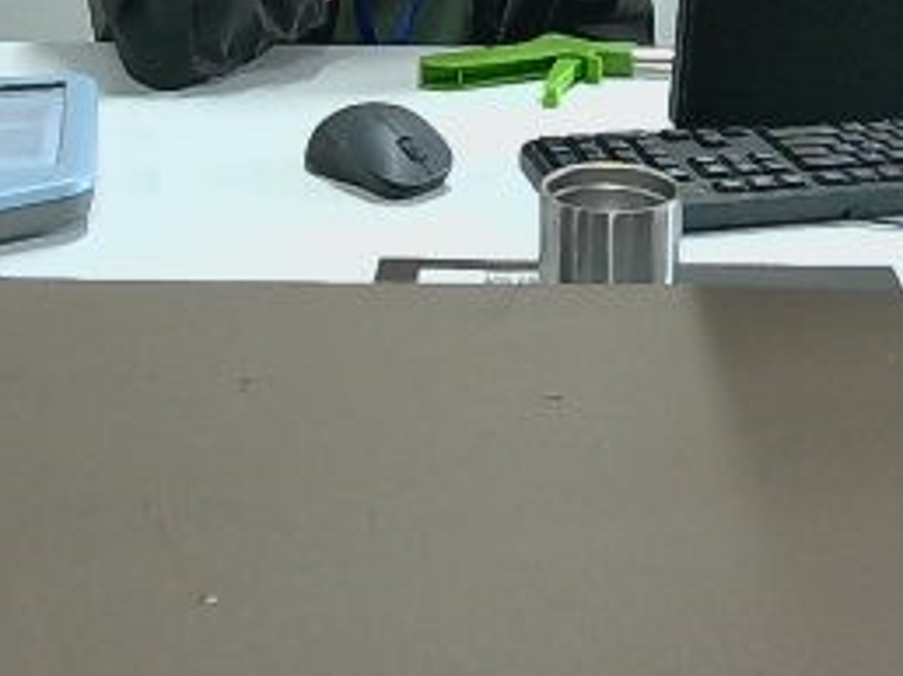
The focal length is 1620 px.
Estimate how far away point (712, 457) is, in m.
0.487
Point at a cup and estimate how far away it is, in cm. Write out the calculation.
Pixel: (603, 211)
Edges: (540, 222), (677, 222)
Span in the image = 677 - 540 = 137 px
True span ~ 5.4 cm
Distance from the camera = focal length * true span / span in the image = 1620 * 5.4 / 137 = 63.9 cm
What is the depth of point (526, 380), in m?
0.535
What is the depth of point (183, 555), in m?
0.434
